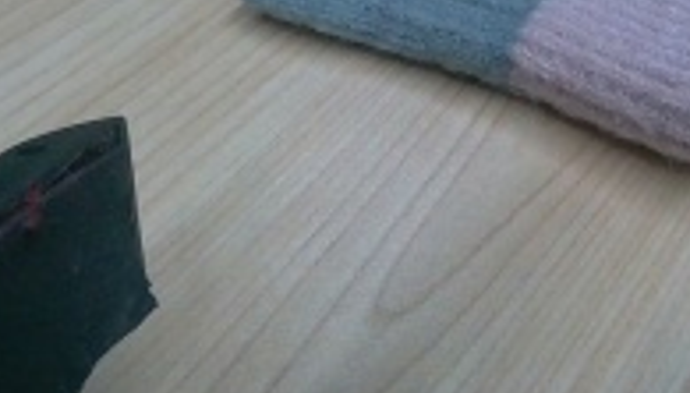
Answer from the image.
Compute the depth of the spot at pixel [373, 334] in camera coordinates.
131 millimetres
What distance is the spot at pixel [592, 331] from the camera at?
128 millimetres
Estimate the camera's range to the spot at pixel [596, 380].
123 millimetres
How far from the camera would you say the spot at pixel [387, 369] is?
127 millimetres
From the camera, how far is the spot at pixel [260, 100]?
165 millimetres
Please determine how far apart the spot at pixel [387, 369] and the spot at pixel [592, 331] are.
35 millimetres
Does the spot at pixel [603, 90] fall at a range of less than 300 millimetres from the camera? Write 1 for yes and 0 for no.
1
